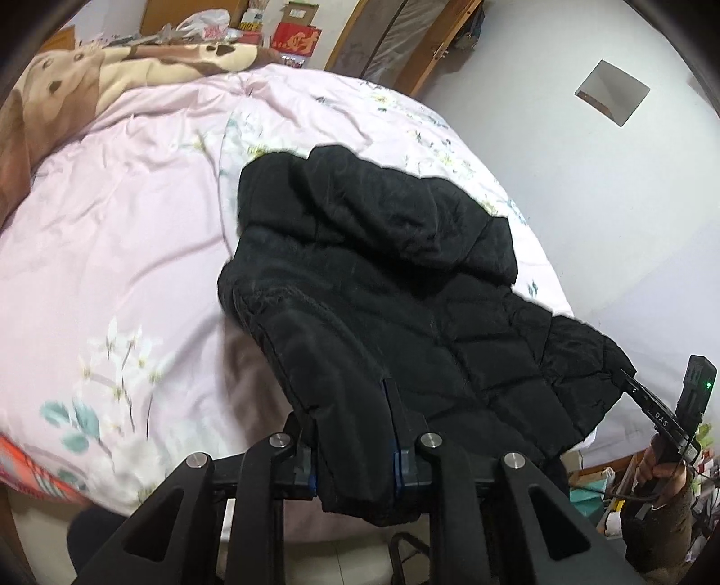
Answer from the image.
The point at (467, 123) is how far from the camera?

162.6 centimeters.

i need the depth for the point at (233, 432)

21.7 centimeters.

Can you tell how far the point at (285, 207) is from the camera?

31.9 centimeters.

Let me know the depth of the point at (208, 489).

5.6 centimeters.

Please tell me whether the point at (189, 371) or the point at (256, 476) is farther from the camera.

The point at (189, 371).

